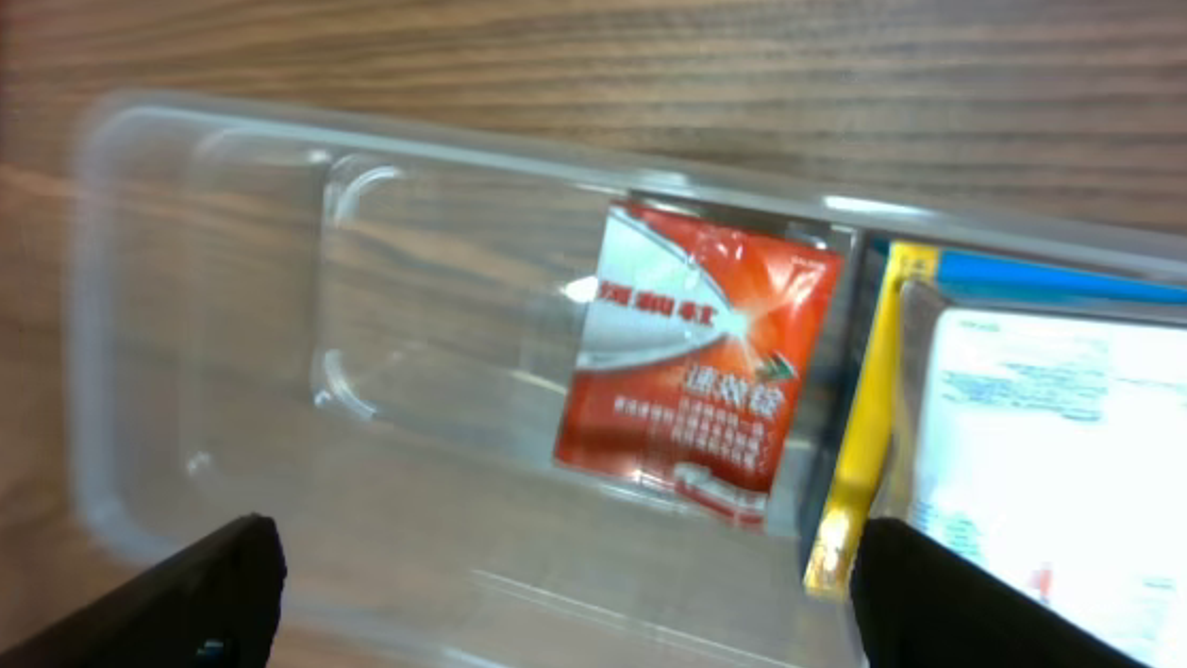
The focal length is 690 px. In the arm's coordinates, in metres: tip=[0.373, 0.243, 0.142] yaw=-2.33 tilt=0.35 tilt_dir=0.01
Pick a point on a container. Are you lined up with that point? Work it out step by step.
Container: pixel (324, 318)
Where the gripper would land: (656, 348)
Error right in the picture ≈ -0.139 m
Error up in the picture ≈ -0.006 m, ignoring height (the point only appears above the landing spot because of the viewpoint)
Picture right, in the arm's axes = (cos(yaw), sin(yaw)) = (cos(-2.33), sin(-2.33)) = (-0.688, -0.725)
Picture up, in the arm's axes = (-sin(yaw), cos(yaw)) = (0.725, -0.688)
Move = error right * picture right + error up * picture up = -0.139 * (-0.688, -0.725) + (-0.006) * (0.725, -0.688) = (0.091, 0.105) m
Target = tip + move = (0.373, 0.243) + (0.091, 0.105) = (0.464, 0.348) m
Length of the move = sqrt(0.091^2 + 0.105^2) = 0.139 m
Lined up (within 0.02 m)? 0.139 >= 0.02, so no
